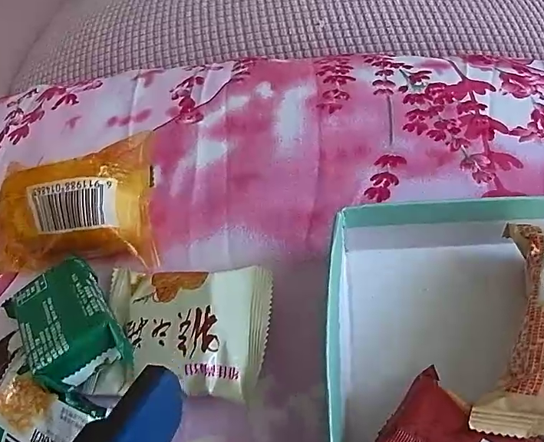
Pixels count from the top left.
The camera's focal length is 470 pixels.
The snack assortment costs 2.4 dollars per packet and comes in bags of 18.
Is the camera more than 10 cm away from the orange packet located at (77, 202)?
yes
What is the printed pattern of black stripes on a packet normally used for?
A barcode is scanned to identify a product, usually at a checkout.
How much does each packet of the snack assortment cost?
Each packet costs 2.4 dollars.
Depth reading at the spot at (489, 414)? I need it in centimetres.
13.7 cm
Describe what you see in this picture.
Several wrapped snack packets lie on a pink and white floral cloth, with more packets inside an open box with pale green edges and textured fabric behind.
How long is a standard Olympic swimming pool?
A standard Olympic swimming pool is 50 metres long.
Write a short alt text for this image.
Wrapped snacks and an open box on a floral cloth.
